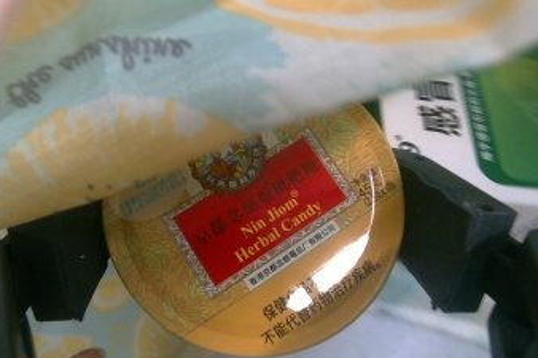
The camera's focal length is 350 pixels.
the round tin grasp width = 0.06 metres
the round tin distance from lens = 0.07 metres
